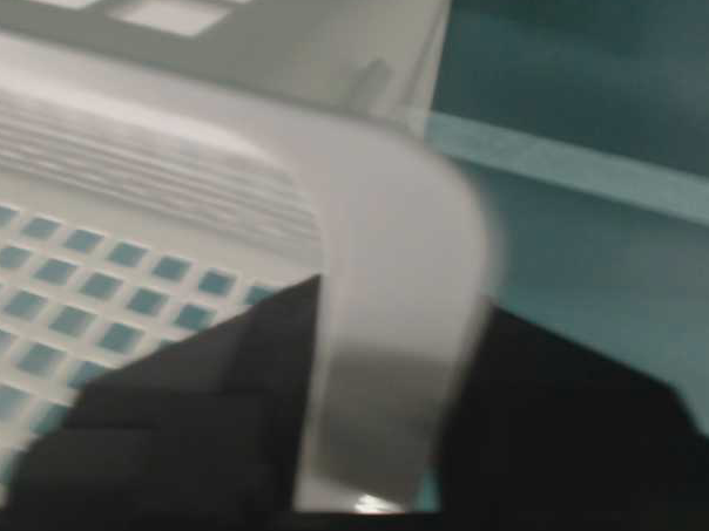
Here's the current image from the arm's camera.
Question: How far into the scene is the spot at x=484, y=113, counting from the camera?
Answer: 19.8 cm

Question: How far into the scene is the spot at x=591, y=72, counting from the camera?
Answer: 18.5 cm

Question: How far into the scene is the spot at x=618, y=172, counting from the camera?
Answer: 19.8 cm

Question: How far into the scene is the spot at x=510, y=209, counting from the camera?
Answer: 21.3 cm

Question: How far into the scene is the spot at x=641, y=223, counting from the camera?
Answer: 20.4 cm

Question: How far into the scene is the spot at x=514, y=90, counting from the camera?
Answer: 19.2 cm

